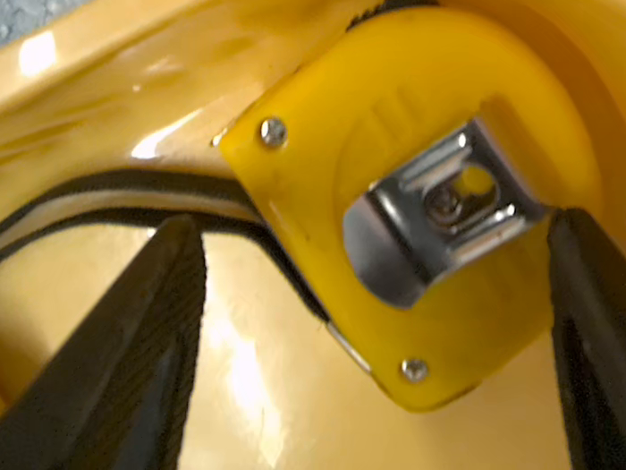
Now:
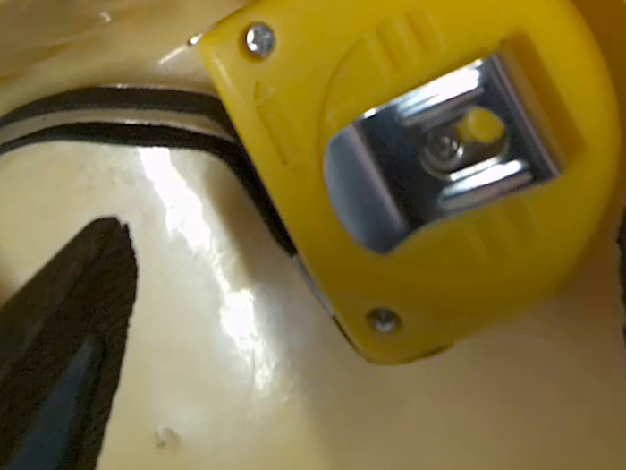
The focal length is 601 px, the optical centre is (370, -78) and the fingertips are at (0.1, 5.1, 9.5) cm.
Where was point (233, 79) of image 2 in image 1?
[253, 168]
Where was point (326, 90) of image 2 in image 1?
[336, 169]
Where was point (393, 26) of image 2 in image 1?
[387, 103]
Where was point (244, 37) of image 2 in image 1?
[259, 131]
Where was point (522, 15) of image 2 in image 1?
[497, 79]
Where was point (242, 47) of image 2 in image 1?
[258, 139]
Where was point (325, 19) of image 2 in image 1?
[328, 106]
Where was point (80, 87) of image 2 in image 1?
[111, 168]
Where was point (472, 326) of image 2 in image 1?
[493, 363]
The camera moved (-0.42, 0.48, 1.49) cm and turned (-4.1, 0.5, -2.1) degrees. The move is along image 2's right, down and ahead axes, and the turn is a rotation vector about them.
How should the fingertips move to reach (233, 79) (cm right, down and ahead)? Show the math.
Match in image 1: (253, 168)
Lens distortion: small, but non-square pixels can throw off triangulation
Estimated depth ≈ 9.1 cm
Right of the camera ≈ -2.1 cm
Down from the camera ≈ 2.2 cm
Offset = (right, down, depth) - fingertips = (-2.1, 2.2, 9.1) - (0.1, 5.1, 9.5) = (-2.2, -2.9, -0.4) cm
Is that point where the fingertips would close? no
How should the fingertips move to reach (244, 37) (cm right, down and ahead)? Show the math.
Match in image 1: (259, 131)
Lens distortion: small, but non-square pixels can throw off triangulation
Estimated depth ≈ 9.2 cm
Right of the camera ≈ -1.9 cm
Down from the camera ≈ 1.6 cm
Offset = (right, down, depth) - fingertips = (-1.9, 1.6, 9.2) - (0.1, 5.1, 9.5) = (-2.0, -3.5, -0.3) cm
Is that point where the fingertips would close? no
